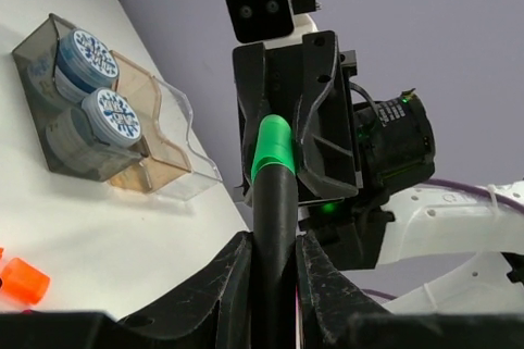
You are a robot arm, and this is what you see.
Find the distance between the green cap located at [273, 149] and the camera. Use a full sentence. From where the picture was taken, the green cap located at [273, 149] is about 16.9cm away.
What is the maximum extent of the orange cap located at [24, 283]? Use a full sentence. The object referred to as the orange cap located at [24, 283] is roughly 3.3cm long.
